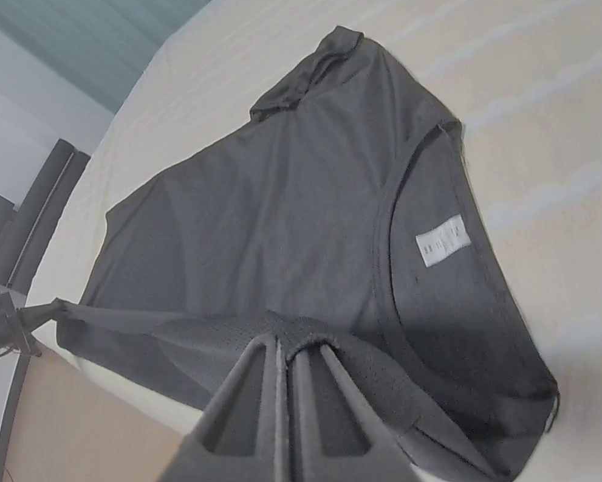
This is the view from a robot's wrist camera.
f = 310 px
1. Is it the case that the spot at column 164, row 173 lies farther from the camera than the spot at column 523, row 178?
Yep
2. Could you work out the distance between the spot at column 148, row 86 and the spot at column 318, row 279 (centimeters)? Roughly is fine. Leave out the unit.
110
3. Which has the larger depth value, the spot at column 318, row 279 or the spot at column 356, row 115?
spot at column 356, row 115
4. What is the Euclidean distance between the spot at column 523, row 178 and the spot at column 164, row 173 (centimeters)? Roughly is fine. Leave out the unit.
49
